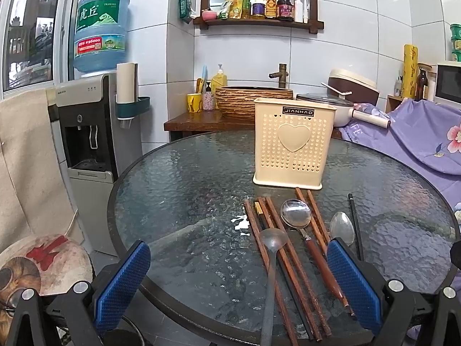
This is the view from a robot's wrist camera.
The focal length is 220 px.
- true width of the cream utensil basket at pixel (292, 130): 12.9 centimetres
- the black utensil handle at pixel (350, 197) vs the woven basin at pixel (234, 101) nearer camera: the black utensil handle
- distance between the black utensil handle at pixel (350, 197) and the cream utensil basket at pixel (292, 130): 16.1 centimetres
